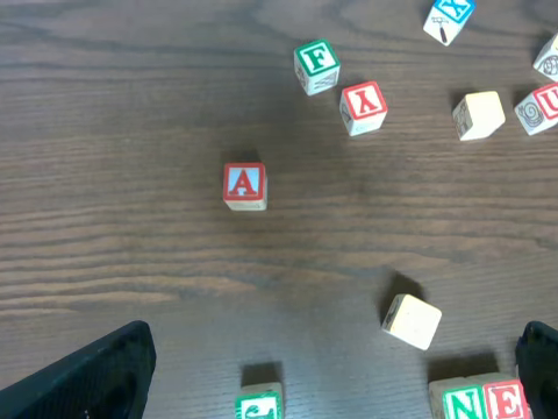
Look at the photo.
Which way and how far, horizontally and vertically, to line the fingers up with the pale cube located at x=478, y=115? In cm, please. A rough figure will do.

Just 12 centimetres right and 0 centimetres up.

Robot self-check: advance 52 centimetres in gripper direction; still short of the pale cube located at x=478, y=115?

No.

